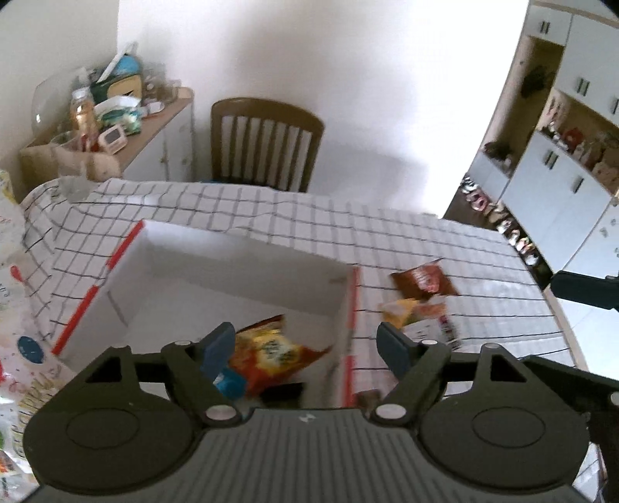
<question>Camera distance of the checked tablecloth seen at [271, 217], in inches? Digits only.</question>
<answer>20.3</answer>
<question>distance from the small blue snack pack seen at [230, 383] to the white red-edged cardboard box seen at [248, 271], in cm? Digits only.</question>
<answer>14.0</answer>
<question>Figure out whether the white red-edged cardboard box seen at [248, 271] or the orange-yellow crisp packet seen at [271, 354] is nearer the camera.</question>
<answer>orange-yellow crisp packet</answer>
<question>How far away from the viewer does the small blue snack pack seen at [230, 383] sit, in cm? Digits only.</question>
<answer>26.8</answer>
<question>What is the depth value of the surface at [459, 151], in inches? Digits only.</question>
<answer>45.2</answer>
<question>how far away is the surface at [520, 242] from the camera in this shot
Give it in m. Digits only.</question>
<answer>1.985</answer>
